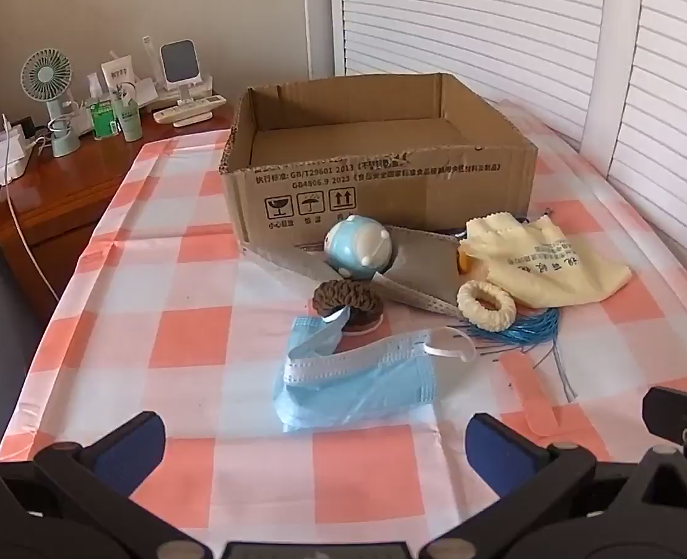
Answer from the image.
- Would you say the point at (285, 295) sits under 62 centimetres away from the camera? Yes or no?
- Yes.
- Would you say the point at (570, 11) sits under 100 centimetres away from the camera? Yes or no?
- Yes.
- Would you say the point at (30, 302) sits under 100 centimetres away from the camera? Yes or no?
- Yes.
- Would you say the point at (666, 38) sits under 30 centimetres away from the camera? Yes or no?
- No.
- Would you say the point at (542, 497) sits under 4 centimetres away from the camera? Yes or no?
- No.
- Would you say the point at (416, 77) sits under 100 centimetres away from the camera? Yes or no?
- Yes.
